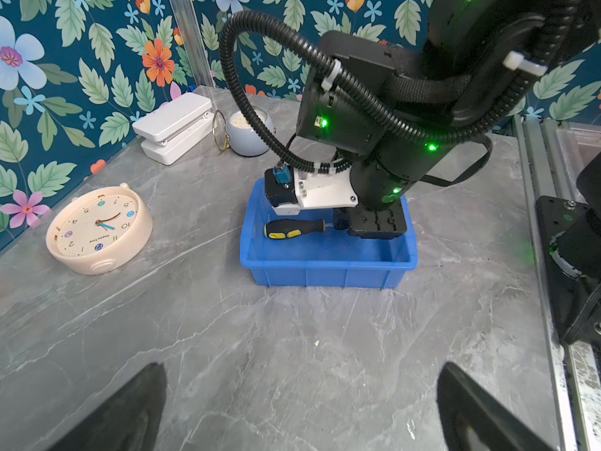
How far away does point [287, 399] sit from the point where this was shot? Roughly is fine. 11 in
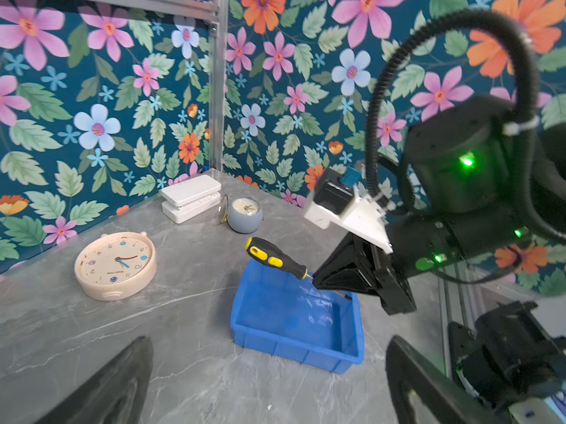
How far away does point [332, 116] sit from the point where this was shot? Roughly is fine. 24 in
